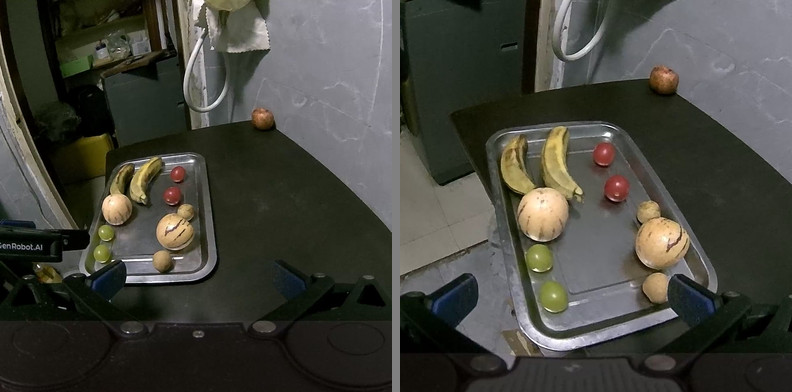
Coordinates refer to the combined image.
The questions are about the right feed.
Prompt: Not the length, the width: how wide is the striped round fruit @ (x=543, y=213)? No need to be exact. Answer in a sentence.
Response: It measures about 5 centimeters.

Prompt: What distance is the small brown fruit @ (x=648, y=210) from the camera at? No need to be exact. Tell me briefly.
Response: Roughly 32 centimeters.

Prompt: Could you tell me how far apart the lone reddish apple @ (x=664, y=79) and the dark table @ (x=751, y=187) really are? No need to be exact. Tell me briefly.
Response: About 29 centimeters, straight-line.

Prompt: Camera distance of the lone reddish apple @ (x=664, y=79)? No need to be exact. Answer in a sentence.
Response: It's 56 centimeters away.

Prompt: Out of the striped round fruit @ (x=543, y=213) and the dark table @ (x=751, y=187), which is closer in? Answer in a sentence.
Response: The striped round fruit is closer.

